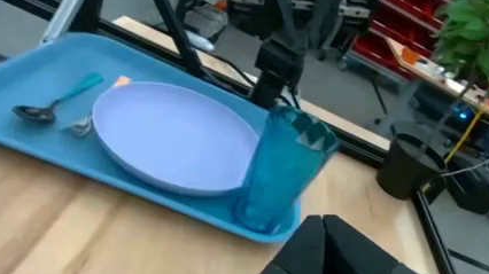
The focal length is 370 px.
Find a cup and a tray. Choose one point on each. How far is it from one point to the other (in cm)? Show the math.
Cup: pixel (299, 145), depth ≈ 39.6 cm
Tray: pixel (31, 78), depth ≈ 51.7 cm
Gap in the image plane ≈ 38.6 cm
Depth gap = 51.7 − 39.6 = 12.1 cm
Straight-line distance = √(gap in the image plane² + depth gap²) = √(38.6² + 12.1²) = 40.5 cm
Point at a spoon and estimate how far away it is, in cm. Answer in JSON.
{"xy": [38, 114], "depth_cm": 45.6}
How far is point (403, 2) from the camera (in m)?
3.936
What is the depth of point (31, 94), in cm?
49.3
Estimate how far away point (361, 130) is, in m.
0.907
